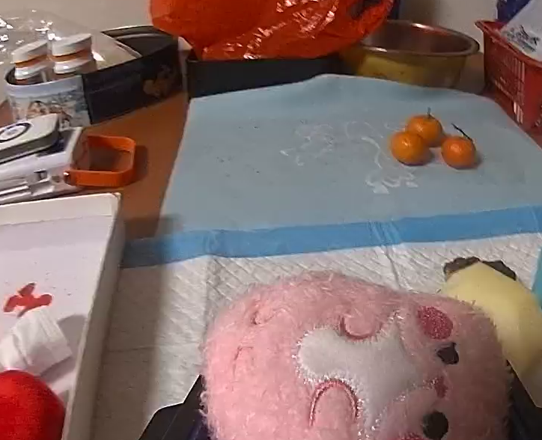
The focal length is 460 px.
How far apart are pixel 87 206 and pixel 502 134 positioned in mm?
441

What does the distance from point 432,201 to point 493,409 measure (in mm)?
314

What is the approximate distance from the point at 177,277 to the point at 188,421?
0.229 m

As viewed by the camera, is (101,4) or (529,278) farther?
(101,4)

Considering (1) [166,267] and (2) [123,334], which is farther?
(1) [166,267]

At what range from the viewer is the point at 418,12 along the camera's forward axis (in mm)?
731

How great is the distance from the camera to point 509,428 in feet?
0.262

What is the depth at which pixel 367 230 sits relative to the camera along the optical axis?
1.128ft

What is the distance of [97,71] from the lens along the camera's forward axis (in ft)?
1.633

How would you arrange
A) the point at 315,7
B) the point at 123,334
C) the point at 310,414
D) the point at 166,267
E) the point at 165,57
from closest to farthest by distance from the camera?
the point at 310,414 → the point at 123,334 → the point at 166,267 → the point at 315,7 → the point at 165,57

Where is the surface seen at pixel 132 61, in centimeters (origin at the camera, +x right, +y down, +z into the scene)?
(-17.2, -19.0, 51.9)

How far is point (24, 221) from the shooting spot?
0.333 meters

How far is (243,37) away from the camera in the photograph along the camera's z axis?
21.12 inches

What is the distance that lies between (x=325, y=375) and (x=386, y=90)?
19.48 inches

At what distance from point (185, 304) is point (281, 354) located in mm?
215

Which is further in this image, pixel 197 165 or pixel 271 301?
pixel 197 165

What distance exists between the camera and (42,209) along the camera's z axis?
33.1 centimetres

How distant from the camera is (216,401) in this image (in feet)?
0.287

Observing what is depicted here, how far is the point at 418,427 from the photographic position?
2.92 inches

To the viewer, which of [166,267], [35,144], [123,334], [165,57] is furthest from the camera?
[165,57]

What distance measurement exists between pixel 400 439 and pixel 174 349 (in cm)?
20.8

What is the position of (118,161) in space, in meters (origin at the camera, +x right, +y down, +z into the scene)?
(-0.154, -0.060, 0.445)

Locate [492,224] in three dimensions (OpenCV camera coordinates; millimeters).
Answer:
(175, 2, 337)
